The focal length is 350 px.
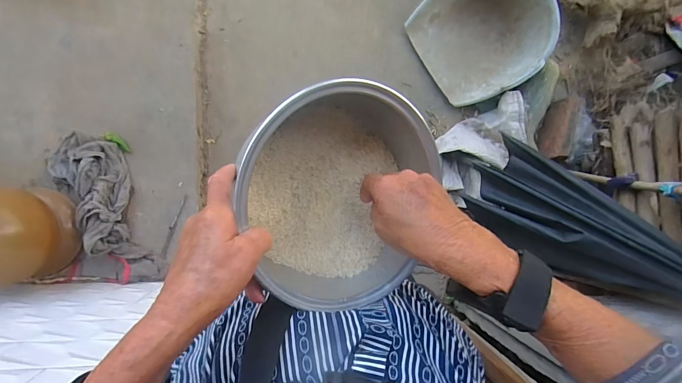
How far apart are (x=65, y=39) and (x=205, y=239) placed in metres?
1.06

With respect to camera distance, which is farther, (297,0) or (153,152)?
(297,0)

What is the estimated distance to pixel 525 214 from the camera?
950 mm

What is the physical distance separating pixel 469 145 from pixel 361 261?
0.89m

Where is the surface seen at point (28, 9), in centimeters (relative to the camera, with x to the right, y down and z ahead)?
(-83.4, -48.8, 93.1)

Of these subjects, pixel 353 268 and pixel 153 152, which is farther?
pixel 153 152

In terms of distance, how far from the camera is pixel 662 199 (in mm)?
962

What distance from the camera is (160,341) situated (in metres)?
0.22

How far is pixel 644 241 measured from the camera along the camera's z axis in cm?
76.9

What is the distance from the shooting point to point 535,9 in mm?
1115

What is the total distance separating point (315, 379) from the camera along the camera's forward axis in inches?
10.47

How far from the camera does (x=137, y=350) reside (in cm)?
21.8

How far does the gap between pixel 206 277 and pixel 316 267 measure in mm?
167

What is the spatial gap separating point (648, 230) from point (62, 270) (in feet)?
4.88

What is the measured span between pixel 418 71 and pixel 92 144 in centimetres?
100.6

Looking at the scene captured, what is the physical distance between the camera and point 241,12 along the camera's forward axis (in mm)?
1098

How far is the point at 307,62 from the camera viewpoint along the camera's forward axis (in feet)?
3.87

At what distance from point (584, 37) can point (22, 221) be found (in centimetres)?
175.5

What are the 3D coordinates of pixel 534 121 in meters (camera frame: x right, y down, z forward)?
(0.661, -0.238, 1.189)

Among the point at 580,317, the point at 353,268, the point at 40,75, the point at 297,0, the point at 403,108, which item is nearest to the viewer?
the point at 580,317

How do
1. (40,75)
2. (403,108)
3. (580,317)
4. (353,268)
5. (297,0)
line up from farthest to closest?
(297,0)
(40,75)
(353,268)
(403,108)
(580,317)

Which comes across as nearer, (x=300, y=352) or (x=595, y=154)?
(x=300, y=352)

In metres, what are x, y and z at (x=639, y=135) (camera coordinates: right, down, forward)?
(0.860, -0.163, 1.005)
